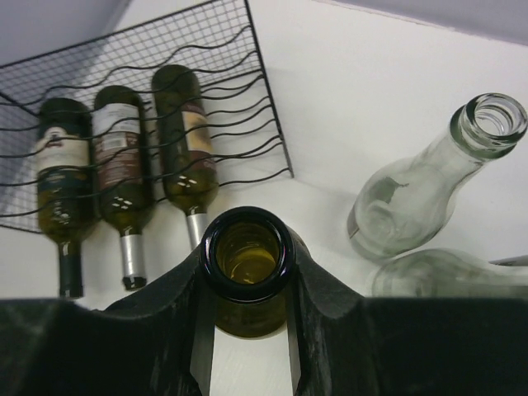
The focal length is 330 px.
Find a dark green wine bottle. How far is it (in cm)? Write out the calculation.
Pixel: (191, 185)
Edge pixels: (161, 159), (212, 151)
Apparent size = sqrt((212 - 161)^2 + (159 - 151)^2) = 52 px
Physical size ≈ 6.8 cm
Distance = focal length * physical size / apparent size = 330 * 6.8 / 52 = 43.2 cm
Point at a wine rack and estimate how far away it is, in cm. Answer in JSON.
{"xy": [209, 37], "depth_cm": 56.1}
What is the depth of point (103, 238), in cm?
48.9
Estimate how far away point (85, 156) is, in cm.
46.5
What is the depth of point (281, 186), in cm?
47.2
